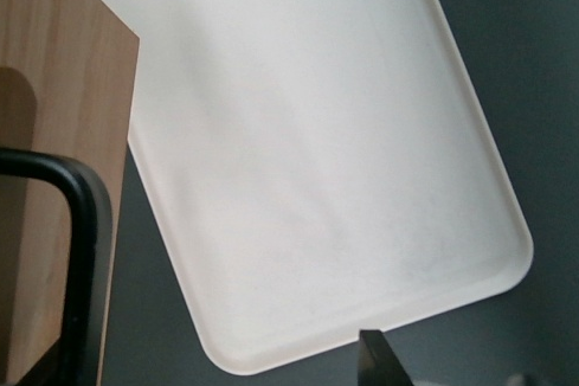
Alignment to the black bar handle at (x=84, y=252), two components please: lateral and vertical. Approximately 3.1 cm to the left and 4.1 cm up.
